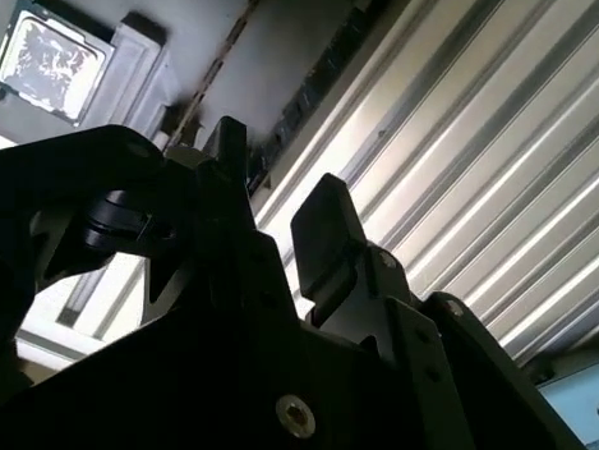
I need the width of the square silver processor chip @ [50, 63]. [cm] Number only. 3.7
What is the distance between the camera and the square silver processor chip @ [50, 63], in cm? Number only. 18.9
